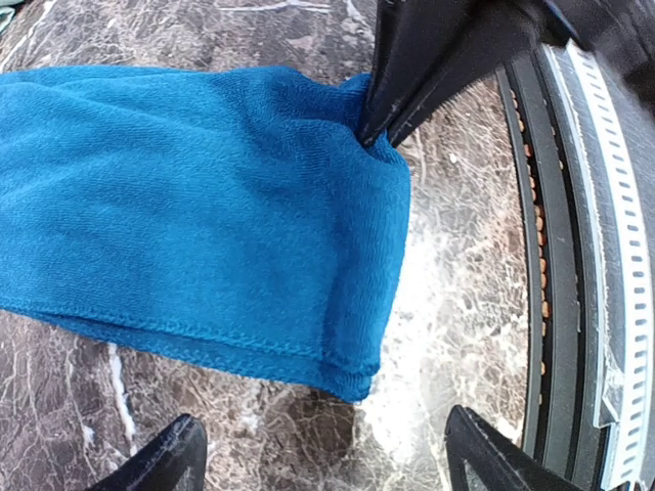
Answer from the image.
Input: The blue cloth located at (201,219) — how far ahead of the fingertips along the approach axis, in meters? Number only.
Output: 0.072
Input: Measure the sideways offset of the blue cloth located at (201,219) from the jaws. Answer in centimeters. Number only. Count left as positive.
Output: +5.3
